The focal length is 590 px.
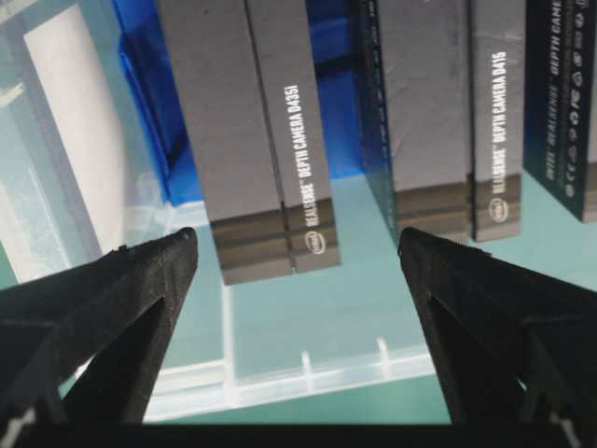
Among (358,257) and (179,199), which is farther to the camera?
(179,199)

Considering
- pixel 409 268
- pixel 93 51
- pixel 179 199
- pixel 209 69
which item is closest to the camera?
pixel 409 268

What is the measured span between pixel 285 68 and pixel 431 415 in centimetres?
34.0

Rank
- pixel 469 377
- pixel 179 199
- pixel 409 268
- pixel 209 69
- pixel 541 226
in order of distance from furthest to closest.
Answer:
pixel 179 199 → pixel 541 226 → pixel 209 69 → pixel 409 268 → pixel 469 377

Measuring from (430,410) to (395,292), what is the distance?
0.773ft

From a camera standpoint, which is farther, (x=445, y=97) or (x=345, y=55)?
(x=345, y=55)

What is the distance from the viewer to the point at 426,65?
0.736 ft

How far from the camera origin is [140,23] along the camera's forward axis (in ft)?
0.914

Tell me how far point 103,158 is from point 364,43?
0.389ft

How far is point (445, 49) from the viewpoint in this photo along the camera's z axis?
0.728 feet

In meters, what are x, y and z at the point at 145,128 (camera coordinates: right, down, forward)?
(-0.070, -0.045, 0.291)

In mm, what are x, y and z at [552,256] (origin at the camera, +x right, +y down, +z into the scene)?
(119, 16, 267)

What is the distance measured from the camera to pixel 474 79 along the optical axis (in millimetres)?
229

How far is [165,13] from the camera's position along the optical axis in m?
0.202

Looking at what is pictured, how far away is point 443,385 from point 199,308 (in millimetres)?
153

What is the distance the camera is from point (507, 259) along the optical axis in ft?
0.880

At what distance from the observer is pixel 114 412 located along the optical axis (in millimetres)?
124

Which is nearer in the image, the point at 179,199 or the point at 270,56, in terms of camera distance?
the point at 270,56

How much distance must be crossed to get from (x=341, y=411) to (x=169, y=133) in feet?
0.851

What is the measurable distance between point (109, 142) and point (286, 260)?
0.290ft

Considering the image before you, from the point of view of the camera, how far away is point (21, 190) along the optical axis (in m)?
0.181

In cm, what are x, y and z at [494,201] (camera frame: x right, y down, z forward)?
(8.8, -0.8, 25.3)

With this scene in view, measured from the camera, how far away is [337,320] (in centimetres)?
25.0
